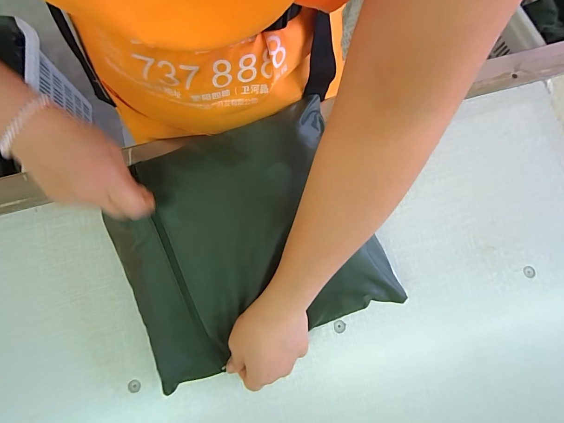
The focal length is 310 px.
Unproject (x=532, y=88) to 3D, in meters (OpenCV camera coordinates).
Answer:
(0.340, -0.167, 0.420)

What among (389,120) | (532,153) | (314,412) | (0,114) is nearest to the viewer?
(389,120)

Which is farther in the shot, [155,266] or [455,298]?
[455,298]

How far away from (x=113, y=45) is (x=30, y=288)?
0.310 metres

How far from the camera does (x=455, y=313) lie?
14.78 inches

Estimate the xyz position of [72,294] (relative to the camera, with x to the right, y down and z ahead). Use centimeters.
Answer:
(-24.9, 9.8, 36.9)

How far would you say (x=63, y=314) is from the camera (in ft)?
1.202

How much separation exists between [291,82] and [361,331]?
30.0 centimetres

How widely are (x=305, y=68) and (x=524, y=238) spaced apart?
33.7cm

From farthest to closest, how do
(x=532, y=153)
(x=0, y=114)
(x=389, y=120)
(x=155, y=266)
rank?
(x=532, y=153), (x=155, y=266), (x=0, y=114), (x=389, y=120)

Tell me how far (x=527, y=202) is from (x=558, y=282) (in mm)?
101

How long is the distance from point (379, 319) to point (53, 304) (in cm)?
39.2

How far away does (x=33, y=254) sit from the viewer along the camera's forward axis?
1.252 feet

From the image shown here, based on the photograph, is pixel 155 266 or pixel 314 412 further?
pixel 314 412

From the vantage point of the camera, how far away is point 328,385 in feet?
1.180

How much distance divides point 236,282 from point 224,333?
5.7 cm

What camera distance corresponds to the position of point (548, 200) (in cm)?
39.2

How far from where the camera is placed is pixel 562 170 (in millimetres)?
401

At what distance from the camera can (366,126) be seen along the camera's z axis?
0.206 metres

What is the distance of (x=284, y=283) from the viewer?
0.272 metres

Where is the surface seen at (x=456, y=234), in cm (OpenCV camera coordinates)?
(21.7, 2.9, 38.6)

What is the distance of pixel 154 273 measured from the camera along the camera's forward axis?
32.4cm

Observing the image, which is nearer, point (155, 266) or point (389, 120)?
point (389, 120)
